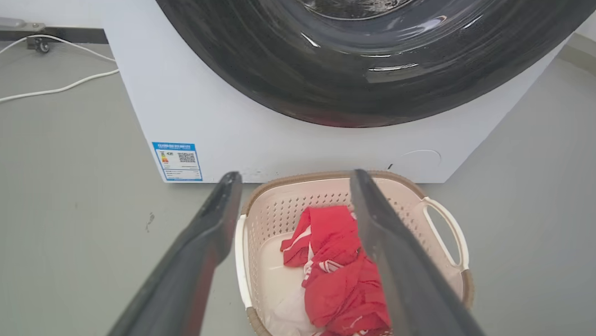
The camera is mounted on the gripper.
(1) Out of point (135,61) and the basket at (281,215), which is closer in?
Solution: point (135,61)
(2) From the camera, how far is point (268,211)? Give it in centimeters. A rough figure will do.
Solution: about 47 centimeters
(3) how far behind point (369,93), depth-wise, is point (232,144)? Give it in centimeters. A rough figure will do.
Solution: about 10 centimeters
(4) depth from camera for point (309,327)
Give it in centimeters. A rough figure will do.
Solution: about 43 centimeters
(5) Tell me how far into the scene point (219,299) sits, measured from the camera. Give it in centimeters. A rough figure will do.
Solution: about 46 centimeters
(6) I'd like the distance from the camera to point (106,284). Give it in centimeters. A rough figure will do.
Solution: about 46 centimeters
